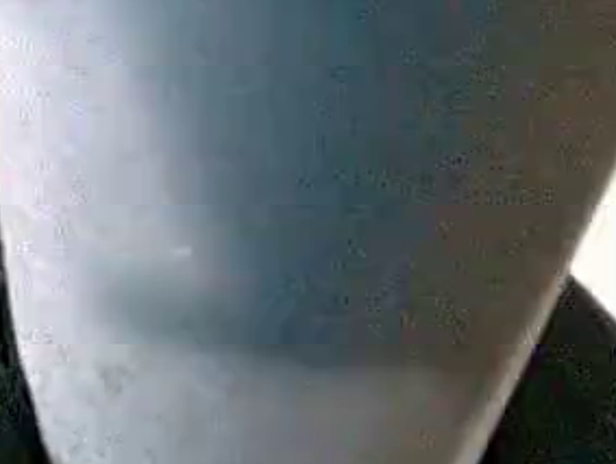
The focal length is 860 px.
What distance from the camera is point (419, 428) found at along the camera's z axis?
6.8cm

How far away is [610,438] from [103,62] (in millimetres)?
52

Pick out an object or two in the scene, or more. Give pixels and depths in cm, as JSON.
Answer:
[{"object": "leg", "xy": [331, 49], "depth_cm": 4.5}]

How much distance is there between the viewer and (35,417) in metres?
0.075

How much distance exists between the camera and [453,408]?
0.226 feet

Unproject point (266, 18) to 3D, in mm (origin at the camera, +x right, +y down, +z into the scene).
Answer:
(-2, -11, 44)

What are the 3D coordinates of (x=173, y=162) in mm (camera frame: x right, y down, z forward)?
(-8, -4, 50)

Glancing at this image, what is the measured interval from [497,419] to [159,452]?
0.029 metres

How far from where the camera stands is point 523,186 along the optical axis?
54mm

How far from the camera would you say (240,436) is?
6.5 centimetres

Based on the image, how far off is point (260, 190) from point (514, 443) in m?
0.041

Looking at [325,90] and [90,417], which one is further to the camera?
[90,417]

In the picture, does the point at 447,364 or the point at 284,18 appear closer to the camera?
the point at 284,18

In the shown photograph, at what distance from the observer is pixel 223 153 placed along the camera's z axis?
0.049 meters

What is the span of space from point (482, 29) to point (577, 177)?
0.052 feet

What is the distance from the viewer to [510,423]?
0.266ft

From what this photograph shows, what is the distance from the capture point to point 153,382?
2.47 inches
